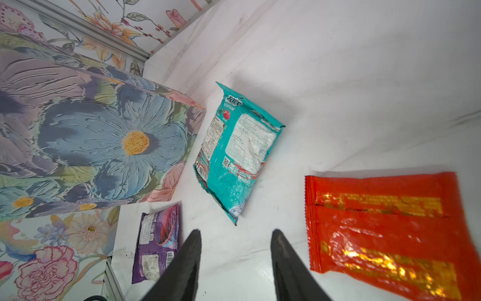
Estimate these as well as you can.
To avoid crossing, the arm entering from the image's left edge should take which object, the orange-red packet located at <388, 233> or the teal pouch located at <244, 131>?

the teal pouch

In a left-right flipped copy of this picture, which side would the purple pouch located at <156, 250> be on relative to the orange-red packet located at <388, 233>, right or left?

right

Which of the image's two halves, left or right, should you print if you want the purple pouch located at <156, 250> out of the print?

right

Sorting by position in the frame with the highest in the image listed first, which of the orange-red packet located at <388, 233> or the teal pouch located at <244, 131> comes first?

the teal pouch

